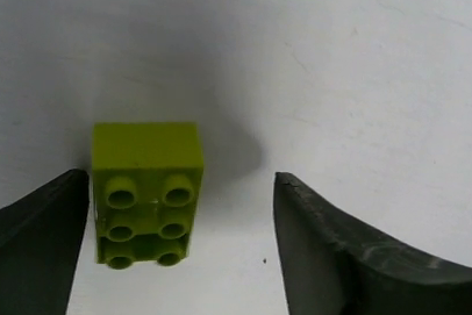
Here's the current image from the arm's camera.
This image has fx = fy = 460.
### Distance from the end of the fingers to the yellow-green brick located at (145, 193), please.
2.0 cm

